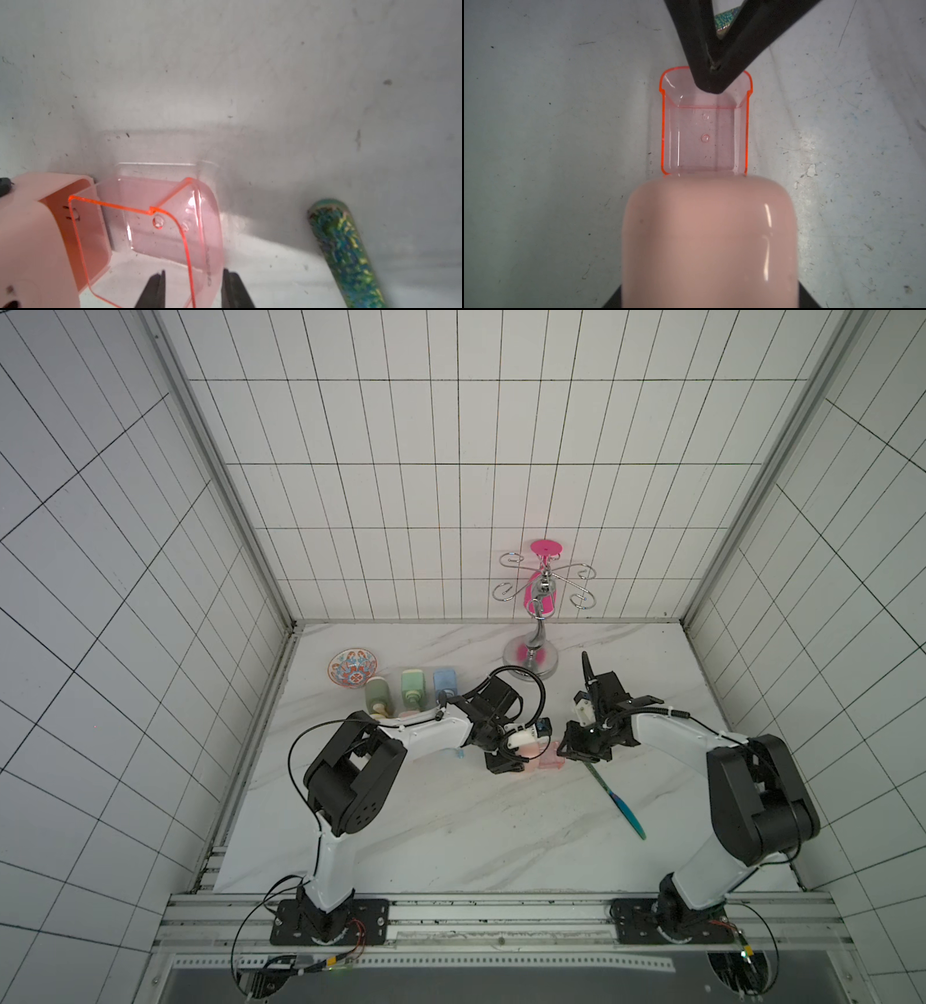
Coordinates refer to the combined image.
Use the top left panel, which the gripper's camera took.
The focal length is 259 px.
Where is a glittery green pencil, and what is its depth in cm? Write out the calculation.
Location: (354, 269)
Edges: (342, 296), (377, 280)
Apparent size = sqrt((377 - 342)**2 + (296 - 280)**2) = 38 px
Actual size ~ 1.4 cm
Distance = focal length * actual size / apparent size = 259 * 1.4 / 38 = 9.5 cm
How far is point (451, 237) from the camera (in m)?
0.08
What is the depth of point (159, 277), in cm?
9.1
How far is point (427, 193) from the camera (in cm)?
8.1
